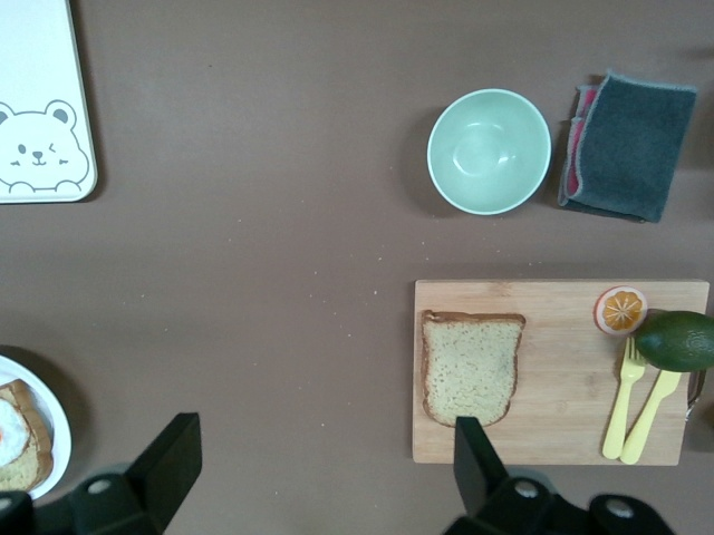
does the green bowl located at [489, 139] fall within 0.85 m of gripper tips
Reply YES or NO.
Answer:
YES
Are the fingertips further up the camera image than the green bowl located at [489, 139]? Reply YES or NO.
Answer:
NO.
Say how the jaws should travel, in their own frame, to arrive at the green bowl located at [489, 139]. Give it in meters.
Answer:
It's 0.15 m to the right, 0.16 m up and 0.30 m forward.
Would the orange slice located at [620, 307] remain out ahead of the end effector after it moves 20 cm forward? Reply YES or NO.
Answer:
YES
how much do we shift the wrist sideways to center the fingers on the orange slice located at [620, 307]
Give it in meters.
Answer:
From here, 0.31 m to the right.
